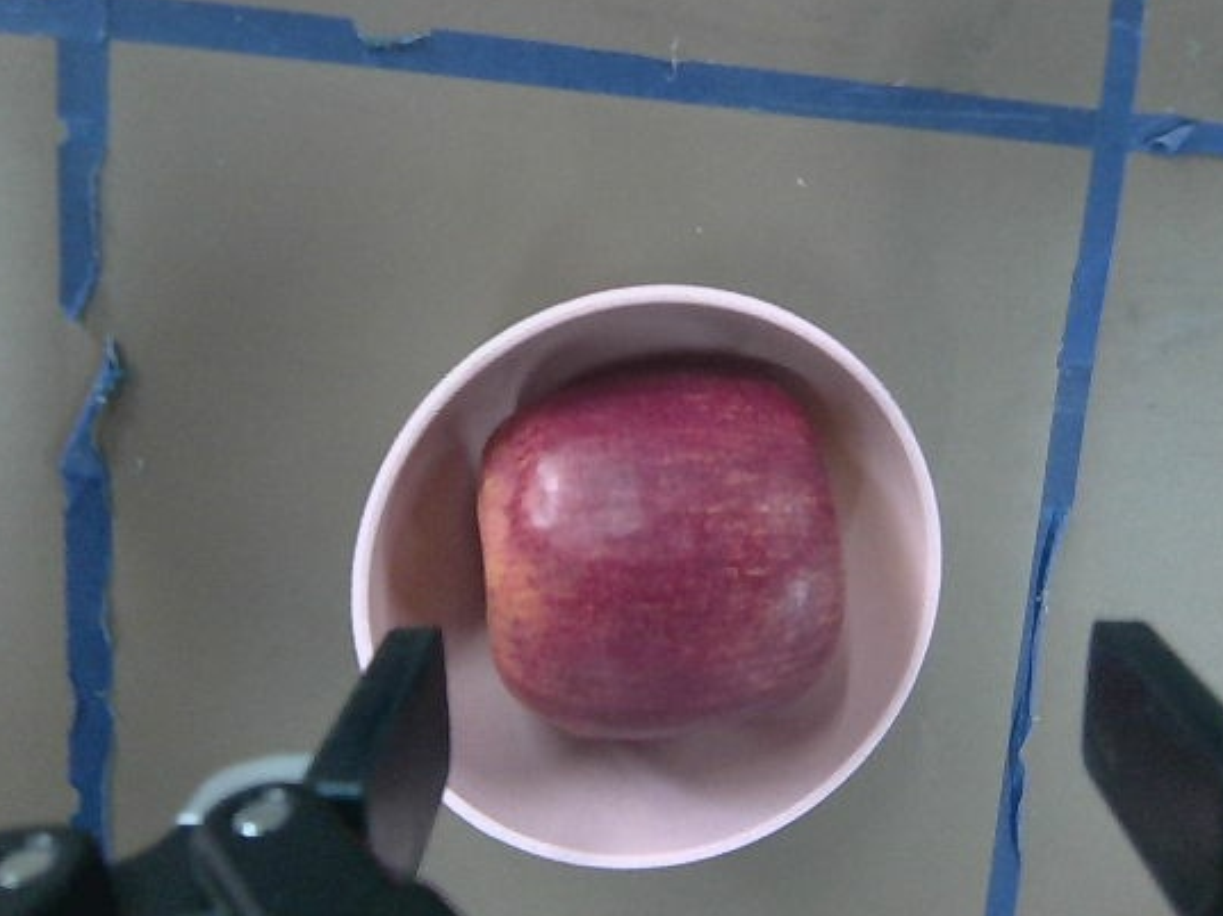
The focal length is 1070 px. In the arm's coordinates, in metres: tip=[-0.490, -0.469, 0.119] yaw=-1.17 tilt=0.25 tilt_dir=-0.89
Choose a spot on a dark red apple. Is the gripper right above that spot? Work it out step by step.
Dark red apple: at (659, 532)
Going straight down, the gripper lands at: (697, 578)
Error right in the picture: about -0.006 m
Error up in the picture: about 0.008 m
Picture right, in the arm's axes = (cos(yaw), sin(yaw)) = (cos(-1.17), sin(-1.17)) = (0.390, -0.921)
Picture up, in the arm's axes = (-sin(yaw), cos(yaw)) = (0.921, 0.390)
Move = error right * picture right + error up * picture up = -0.006 * (0.390, -0.921) + 0.008 * (0.921, 0.390) = (0.005, 0.009) m
New position = tip + move = (-0.490, -0.469) + (0.005, 0.009) = (-0.485, -0.460) m
Distance to move = sqrt(0.005^2 + 0.009^2) = 0.010 m
Lined up (within 0.02 m)? 0.010 < 0.02, so yes
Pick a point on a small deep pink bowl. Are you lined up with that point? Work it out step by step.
Small deep pink bowl: at (684, 798)
Going straight down, the gripper lands at: (697, 578)
Error right in the picture: about 0.003 m
Error up in the picture: about -0.060 m
Picture right, in the arm's axes = (cos(yaw), sin(yaw)) = (cos(-1.17), sin(-1.17)) = (0.390, -0.921)
Picture up, in the arm's axes = (-sin(yaw), cos(yaw)) = (0.921, 0.390)
Move = error right * picture right + error up * picture up = 0.003 * (0.390, -0.921) + (-0.060) * (0.921, 0.390) = (-0.054, -0.026) m
New position = tip + move = (-0.490, -0.469) + (-0.054, -0.026) = (-0.544, -0.495) m
Distance to move = sqrt((-0.054)^2 + (-0.026)^2) = 0.060 m
Lined up (within 0.02 m)? 0.060 >= 0.02, so no
